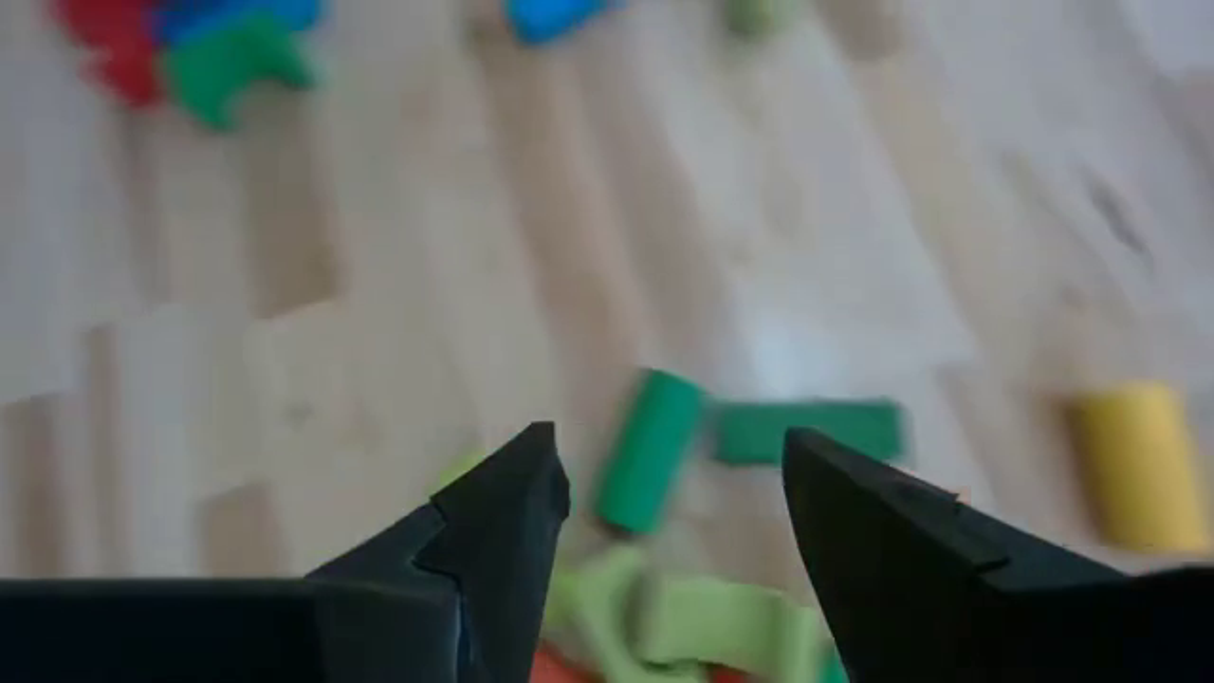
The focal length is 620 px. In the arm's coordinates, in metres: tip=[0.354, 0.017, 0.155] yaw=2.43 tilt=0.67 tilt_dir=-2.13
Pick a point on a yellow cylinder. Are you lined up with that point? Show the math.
Yellow cylinder: pixel (1131, 427)
Where the gripper would land, going straight down: (690, 498)
Gap right in the image ~ 0.165 m
Gap up in the image ~ 0.023 m
Image right, in the arm's axes = (cos(yaw), sin(yaw)) = (cos(2.43), sin(2.43)) = (-0.757, 0.653)
Image up, in the arm's axes = (-sin(yaw), cos(yaw)) = (-0.653, -0.757)
Move = gap right * image right + gap up * image up = 0.165 * (-0.757, 0.653) + 0.023 * (-0.653, -0.757) = (-0.140, 0.090) m
New position = tip + move = (0.354, 0.017) + (-0.140, 0.090) = (0.214, 0.107) m
Distance to move = sqrt((-0.140)**2 + 0.090**2) = 0.166 m
Lined up (within 0.02 m)? 0.166 >= 0.02, so no
